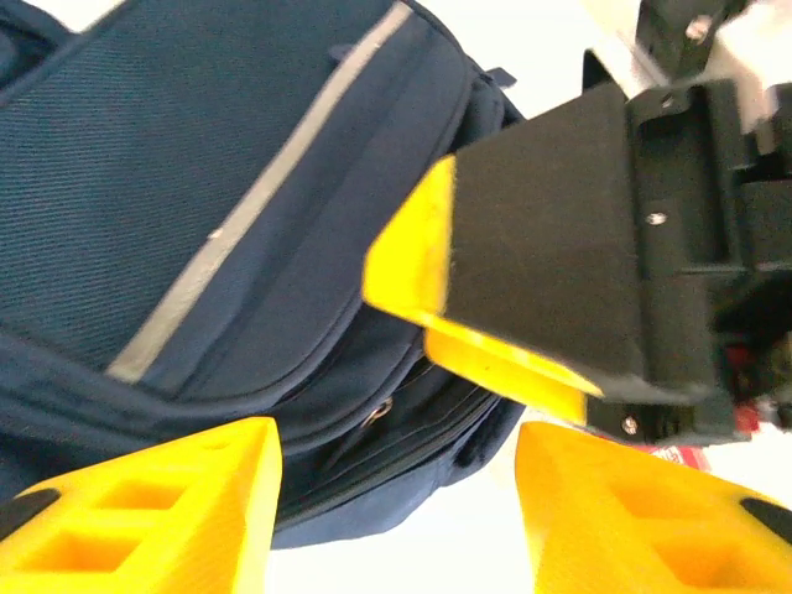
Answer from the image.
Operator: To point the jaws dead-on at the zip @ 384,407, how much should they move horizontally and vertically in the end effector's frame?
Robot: 0.3 inches left, 2.6 inches down
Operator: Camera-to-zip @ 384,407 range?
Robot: 7.9 inches
